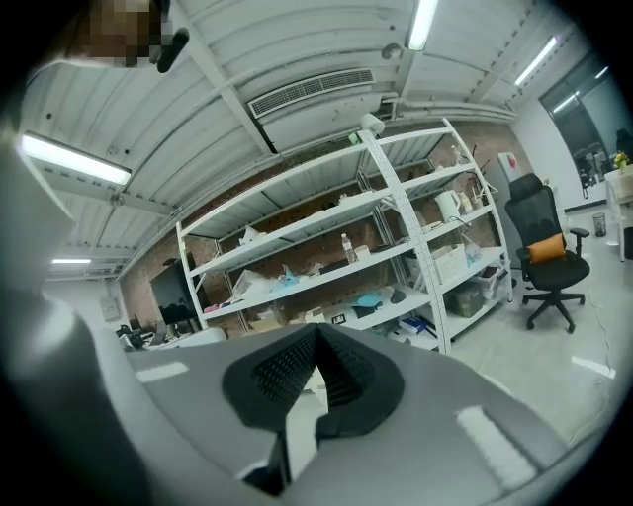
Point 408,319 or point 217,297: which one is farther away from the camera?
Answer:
Point 217,297 is more distant.
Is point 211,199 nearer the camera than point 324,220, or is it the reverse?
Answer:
Point 324,220, I think.
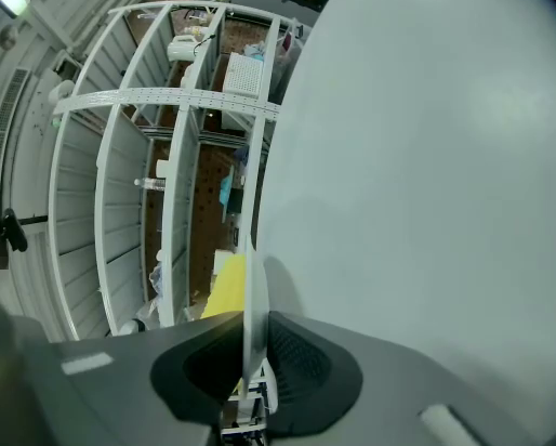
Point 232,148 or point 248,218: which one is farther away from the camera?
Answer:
Point 232,148 is more distant.
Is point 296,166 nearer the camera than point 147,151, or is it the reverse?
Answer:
Point 296,166, I think.
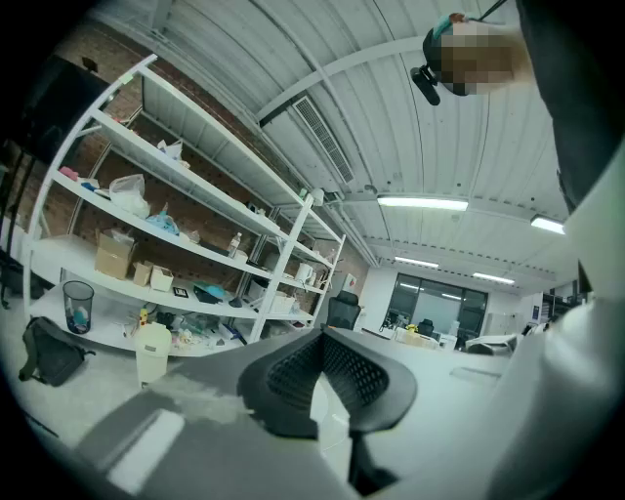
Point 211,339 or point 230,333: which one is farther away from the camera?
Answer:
Point 230,333 is more distant.
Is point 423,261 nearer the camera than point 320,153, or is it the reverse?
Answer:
Point 320,153, I think.
